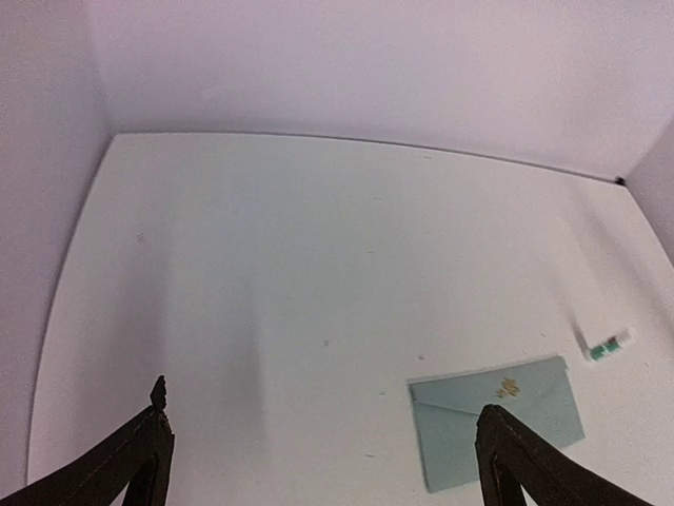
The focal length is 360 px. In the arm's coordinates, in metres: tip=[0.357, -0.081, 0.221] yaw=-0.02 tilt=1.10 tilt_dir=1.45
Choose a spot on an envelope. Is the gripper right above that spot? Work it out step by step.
Envelope: at (534, 389)
Going straight down, the gripper lands at: (273, 462)
Offset right in the image ~ 0.287 m
Offset up in the image ~ 0.065 m
Image right, in the arm's axes = (cos(yaw), sin(yaw)) = (cos(-0.02), sin(-0.02)) = (1.000, -0.020)
Image up, in the arm's axes = (-sin(yaw), cos(yaw)) = (0.020, 1.000)
Move = offset right * image right + offset up * image up = 0.287 * (1.000, -0.020) + 0.065 * (0.020, 1.000) = (0.288, 0.059) m
Target = tip + move = (0.357, -0.081) + (0.288, 0.059) = (0.645, -0.022) m
Length of the move = sqrt(0.288**2 + 0.059**2) = 0.294 m
Lined up (within 0.02 m)? 0.294 >= 0.02, so no
